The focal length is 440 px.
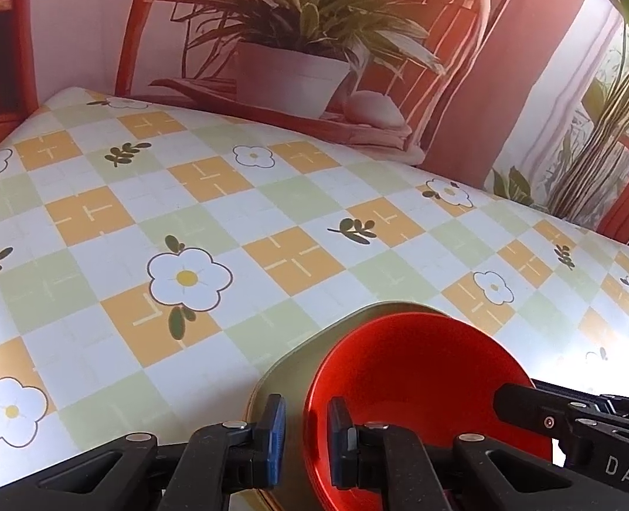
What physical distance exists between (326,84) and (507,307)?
0.340 meters

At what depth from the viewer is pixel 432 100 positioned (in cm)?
55.1

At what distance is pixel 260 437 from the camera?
102 mm

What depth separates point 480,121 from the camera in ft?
1.877

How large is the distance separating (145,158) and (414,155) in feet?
1.261

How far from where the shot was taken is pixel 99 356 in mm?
220

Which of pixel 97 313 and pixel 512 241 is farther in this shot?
pixel 512 241

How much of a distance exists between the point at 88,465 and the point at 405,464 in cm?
6.5

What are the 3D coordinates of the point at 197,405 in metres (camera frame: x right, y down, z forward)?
(-0.063, 0.079, 0.220)

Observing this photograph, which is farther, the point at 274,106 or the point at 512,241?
the point at 274,106

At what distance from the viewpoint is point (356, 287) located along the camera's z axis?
1.046 ft

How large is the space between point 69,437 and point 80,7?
441 millimetres

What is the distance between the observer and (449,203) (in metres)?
0.454

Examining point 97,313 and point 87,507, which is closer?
point 87,507

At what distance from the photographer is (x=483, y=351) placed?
0.190 m

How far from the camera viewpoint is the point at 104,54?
1.429 feet

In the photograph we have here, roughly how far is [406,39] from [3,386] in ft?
1.718

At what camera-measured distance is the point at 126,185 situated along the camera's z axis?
1.085 ft

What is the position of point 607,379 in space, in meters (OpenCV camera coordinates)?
(0.273, 0.107, 0.327)

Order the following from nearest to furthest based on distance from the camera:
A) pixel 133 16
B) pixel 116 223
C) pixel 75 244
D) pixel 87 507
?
pixel 87 507
pixel 75 244
pixel 116 223
pixel 133 16

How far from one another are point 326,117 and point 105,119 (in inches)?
10.76

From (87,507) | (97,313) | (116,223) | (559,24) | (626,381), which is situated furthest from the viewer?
(559,24)

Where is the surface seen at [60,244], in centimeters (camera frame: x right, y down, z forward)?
(-17.5, -1.1, 26.7)
